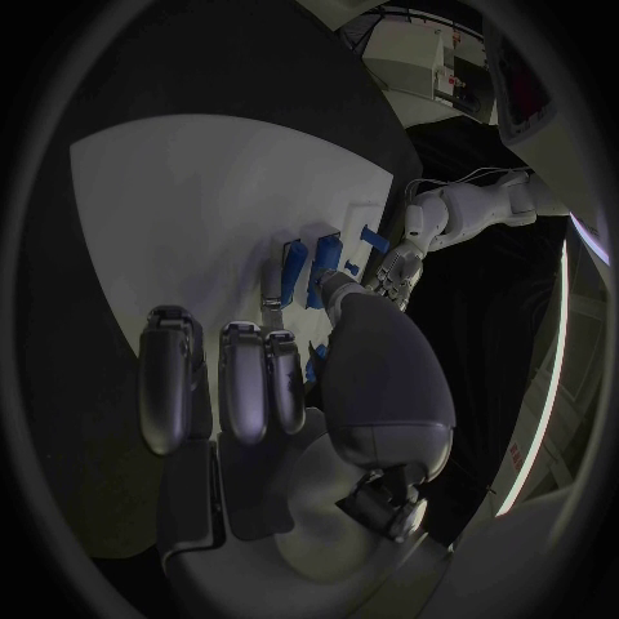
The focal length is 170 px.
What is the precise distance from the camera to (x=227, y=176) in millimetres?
84

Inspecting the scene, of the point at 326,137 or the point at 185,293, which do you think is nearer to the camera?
the point at 185,293

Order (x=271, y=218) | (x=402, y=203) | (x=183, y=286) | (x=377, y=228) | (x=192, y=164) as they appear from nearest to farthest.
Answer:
1. (x=192, y=164)
2. (x=183, y=286)
3. (x=271, y=218)
4. (x=377, y=228)
5. (x=402, y=203)

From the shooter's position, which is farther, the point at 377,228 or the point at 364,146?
the point at 377,228

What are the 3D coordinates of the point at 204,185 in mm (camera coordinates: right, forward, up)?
(-55, 76, 55)

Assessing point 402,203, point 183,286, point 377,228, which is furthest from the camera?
point 402,203

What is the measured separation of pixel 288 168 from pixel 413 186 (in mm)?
561

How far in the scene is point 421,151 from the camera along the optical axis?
2.684 ft

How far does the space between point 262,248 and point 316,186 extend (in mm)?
69

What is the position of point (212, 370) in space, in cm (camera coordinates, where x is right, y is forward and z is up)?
(-8.3, 13.8, -4.4)

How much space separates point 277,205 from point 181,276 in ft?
0.261

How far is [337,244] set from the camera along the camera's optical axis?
0.162 m

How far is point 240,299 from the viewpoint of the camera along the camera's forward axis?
0.134 m

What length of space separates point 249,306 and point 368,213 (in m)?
0.212

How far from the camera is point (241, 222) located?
106 millimetres

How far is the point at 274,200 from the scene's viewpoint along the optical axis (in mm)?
117

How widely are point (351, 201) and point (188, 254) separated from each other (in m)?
0.189

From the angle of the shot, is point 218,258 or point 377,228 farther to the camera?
point 377,228

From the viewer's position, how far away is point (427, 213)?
32.1cm

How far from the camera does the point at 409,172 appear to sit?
360 millimetres

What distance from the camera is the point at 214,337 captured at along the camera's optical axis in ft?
0.420

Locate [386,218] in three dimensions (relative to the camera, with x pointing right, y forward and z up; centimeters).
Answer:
(18.3, 34.7, 16.4)
